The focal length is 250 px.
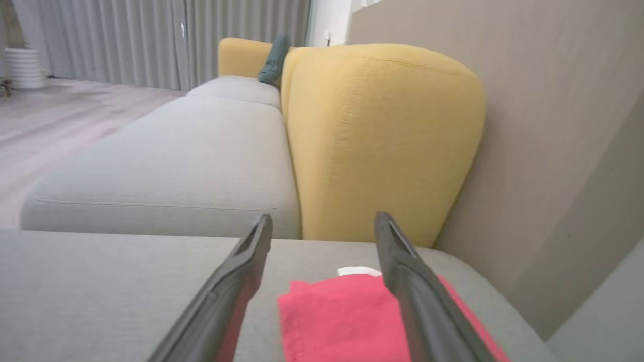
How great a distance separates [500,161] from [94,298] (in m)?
0.634

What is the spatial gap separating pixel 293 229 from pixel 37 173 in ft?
4.507

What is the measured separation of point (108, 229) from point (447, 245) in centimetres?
71.5

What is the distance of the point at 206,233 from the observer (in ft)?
1.676

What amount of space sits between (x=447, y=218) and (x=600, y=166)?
0.296 meters

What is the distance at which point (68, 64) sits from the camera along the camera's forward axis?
301.3 cm

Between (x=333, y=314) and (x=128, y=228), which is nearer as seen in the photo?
(x=333, y=314)

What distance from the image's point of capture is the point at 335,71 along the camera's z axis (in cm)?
50.6

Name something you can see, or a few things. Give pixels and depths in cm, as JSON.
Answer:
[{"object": "brown wall panel", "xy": [556, 124], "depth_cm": 38.3}, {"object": "garment", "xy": [339, 324], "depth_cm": 21.2}]

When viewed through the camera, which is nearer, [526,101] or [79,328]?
[79,328]

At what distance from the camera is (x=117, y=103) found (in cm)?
233.9

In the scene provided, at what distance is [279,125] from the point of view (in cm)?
118.0

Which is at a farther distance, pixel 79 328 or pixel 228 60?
pixel 228 60

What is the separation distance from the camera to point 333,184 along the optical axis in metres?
0.488

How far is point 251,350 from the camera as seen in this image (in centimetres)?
22.7

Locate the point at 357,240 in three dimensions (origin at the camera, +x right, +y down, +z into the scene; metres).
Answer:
(0.075, 0.126, 0.534)

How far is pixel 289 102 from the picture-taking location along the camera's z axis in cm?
132.2

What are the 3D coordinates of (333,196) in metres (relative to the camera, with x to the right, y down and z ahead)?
(0.022, 0.031, 0.499)
